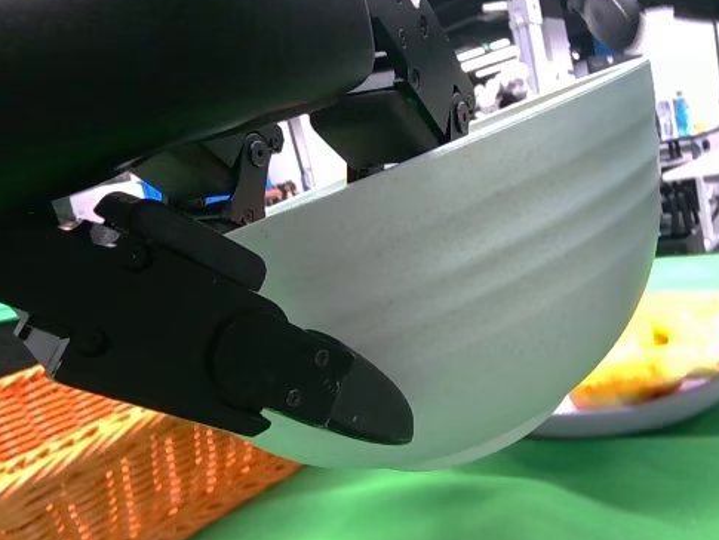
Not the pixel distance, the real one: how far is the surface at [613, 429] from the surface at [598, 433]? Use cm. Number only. 0.8
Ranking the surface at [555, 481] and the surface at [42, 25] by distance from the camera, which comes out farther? surface at [555, 481]
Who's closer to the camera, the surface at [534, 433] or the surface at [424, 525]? surface at [424, 525]
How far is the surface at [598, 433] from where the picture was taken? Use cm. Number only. 31.5
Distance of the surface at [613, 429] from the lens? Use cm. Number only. 31.2
